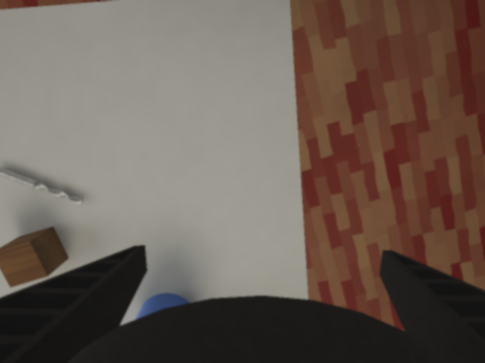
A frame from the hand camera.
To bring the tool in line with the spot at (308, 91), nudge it right.
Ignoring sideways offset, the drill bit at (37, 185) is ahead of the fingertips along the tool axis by 12.4 centimetres.
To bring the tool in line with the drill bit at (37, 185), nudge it left.
